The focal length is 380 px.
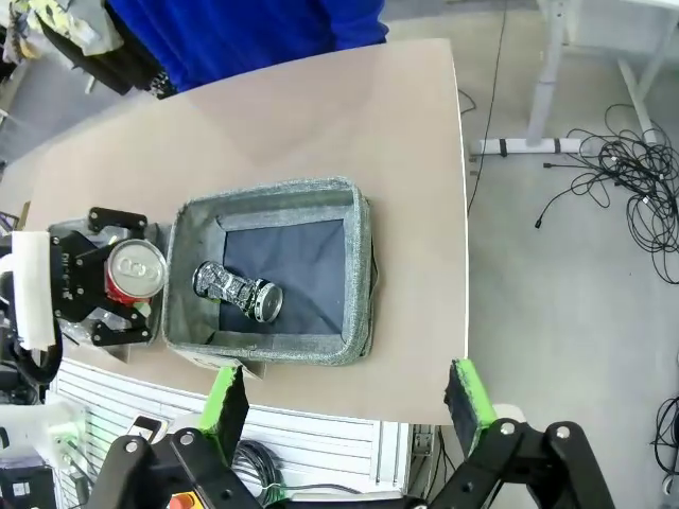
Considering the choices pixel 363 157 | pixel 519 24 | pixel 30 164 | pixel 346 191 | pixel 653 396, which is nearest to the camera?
pixel 346 191

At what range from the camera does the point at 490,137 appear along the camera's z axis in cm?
139.6

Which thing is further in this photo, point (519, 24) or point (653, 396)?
point (519, 24)

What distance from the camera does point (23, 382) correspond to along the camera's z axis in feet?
5.734

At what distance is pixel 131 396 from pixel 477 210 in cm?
127.2

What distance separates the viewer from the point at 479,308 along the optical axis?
4.173 feet

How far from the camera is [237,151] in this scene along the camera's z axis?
0.636 metres

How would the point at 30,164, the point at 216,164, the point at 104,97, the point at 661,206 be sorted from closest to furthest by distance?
the point at 216,164, the point at 661,206, the point at 104,97, the point at 30,164

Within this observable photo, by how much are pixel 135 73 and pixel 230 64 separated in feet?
2.874

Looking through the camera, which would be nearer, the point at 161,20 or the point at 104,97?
the point at 161,20

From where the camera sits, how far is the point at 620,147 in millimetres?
1202

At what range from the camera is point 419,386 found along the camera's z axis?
1.489 feet

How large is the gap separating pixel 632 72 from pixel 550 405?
149.4cm

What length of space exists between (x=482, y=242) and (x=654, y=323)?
0.737m

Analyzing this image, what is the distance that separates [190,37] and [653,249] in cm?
157.1

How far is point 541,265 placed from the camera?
48.66 inches

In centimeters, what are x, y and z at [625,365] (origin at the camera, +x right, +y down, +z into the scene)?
(99.9, 36.7, 103.1)

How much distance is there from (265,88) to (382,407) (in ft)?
1.888

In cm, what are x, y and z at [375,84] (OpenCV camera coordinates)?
(5.9, -28.6, 57.5)

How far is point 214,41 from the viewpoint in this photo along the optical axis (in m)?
0.620

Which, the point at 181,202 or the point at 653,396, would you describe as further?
the point at 653,396

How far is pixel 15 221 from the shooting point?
234.0 cm

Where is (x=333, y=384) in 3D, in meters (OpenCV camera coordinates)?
(-0.007, 0.166, 0.491)
